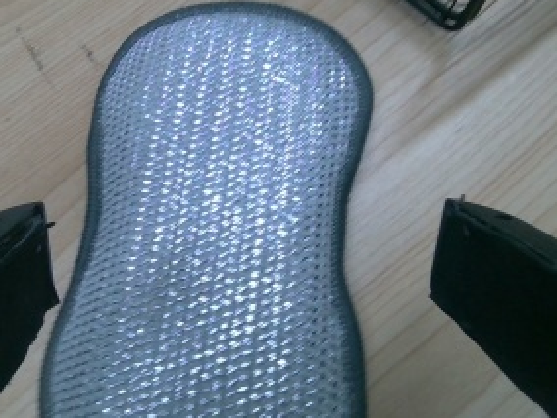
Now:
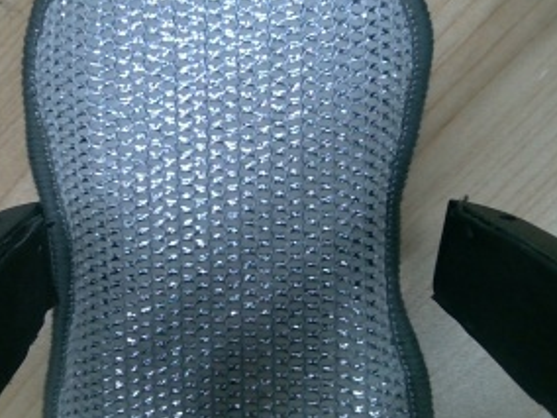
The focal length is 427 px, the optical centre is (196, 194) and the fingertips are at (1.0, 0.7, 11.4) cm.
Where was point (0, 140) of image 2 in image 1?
[69, 143]
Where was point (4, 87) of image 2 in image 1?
[80, 111]
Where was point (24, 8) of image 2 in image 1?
[106, 63]
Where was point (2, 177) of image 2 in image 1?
[63, 168]
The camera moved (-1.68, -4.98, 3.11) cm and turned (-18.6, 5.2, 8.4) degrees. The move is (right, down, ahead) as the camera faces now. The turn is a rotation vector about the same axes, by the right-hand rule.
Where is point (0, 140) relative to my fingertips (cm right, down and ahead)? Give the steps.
Match in image 1: (69, 143)
Lens distortion: small
With the camera's turn undone = (69, 143) rotated by (18.6, -5.2, -8.4) degrees = (-7, 13)
Disparity in y = 13 - 140 = -127 px
Pixels from centre = 13 - 194 = -181 px
Depth = (focal length * move down - pixels from centre * move ahead) / disparity = (427 * (-4.98) - (-181) * 3.11) / (-127) = (-2126.46 - (-562.91)) / (-127) = -1563.55 / (-127) = 12.3 cm
Right of the camera = (x - centre x) * depth / focal length = (0 - 196) * 12.3 / 427 = -5.6 cm
Down from the camera = (y - centre y) * depth / focal length = (140 - 194) * 12.3 / 427 = -1.6 cm
Offset = (right, down, depth) - fingertips = (-5.6, -1.6, 12.3) - (1.0, 0.7, 11.4) = (-6.6, -2.3, 0.9) cm
Between the fingers? no
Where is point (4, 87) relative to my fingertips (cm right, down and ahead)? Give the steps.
Match in image 1: (80, 111)
Lens distortion: small
With the camera's turn undone = (80, 111) rotated by (18.6, -5.2, -8.4) degrees = (-4, -29)
Disparity in y = -29 - 87 = -116 px
Pixels from centre = -29 - 194 = -223 px
Depth = (focal length * move down - pixels from centre * move ahead) / disparity = (427 * (-4.98) - (-223) * 3.11) / (-116) = (-2126.46 - (-693.53)) / (-116) = -1432.93 / (-116) = 12.4 cm
Right of the camera = (x - centre x) * depth / focal length = (4 - 196) * 12.4 / 427 = -5.6 cm
Down from the camera = (y - centre y) * depth / focal length = (87 - 194) * 12.4 / 427 = -3.1 cm
Offset = (right, down, depth) - fingertips = (-5.6, -3.1, 12.4) - (1.0, 0.7, 11.4) = (-6.6, -3.8, 1.0) cm
Between the fingers? no
